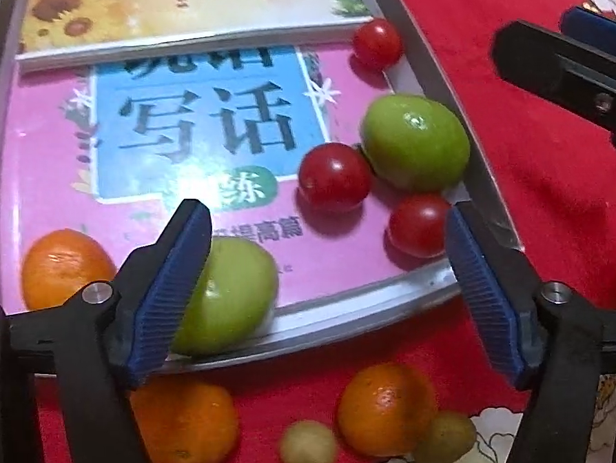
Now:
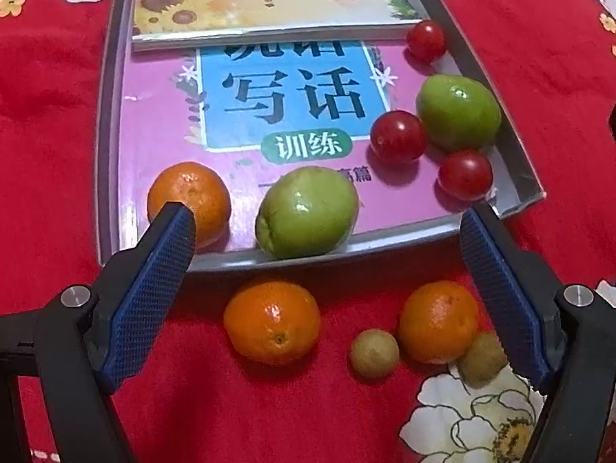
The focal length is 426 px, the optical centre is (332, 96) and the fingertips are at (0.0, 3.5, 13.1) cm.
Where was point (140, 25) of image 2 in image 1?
[27, 39]
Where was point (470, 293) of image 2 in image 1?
[423, 373]
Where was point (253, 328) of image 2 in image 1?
[154, 434]
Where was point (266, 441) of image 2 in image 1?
out of view
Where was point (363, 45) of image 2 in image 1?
[297, 52]
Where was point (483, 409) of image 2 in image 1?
out of view
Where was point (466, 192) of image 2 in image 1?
[423, 249]
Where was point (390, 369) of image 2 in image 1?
out of view
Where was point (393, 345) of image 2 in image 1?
[331, 438]
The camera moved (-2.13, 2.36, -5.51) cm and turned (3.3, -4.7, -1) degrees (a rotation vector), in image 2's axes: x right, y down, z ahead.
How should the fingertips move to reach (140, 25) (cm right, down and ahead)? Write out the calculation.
Match in image 1: (27, 39)
Lens distortion: too large to triangulate
Depth ~ 24.5 cm
Right of the camera ~ -12.0 cm
Down from the camera ~ -4.5 cm
From the fingertips = (right, down, depth) - fingertips = (-12.0, -4.5, 24.5) - (0.0, 3.5, 13.1) = (-12.0, -8.0, 11.4) cm
Between the fingers? no
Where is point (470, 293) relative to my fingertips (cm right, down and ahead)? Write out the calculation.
Match in image 1: (423, 373)
Lens distortion: too large to triangulate
Depth ~ 18.3 cm
Right of the camera ~ 6.7 cm
Down from the camera ~ 9.6 cm
From the fingertips = (right, down, depth) - fingertips = (6.7, 9.6, 18.3) - (0.0, 3.5, 13.1) = (6.7, 6.1, 5.2) cm
Between the fingers? no
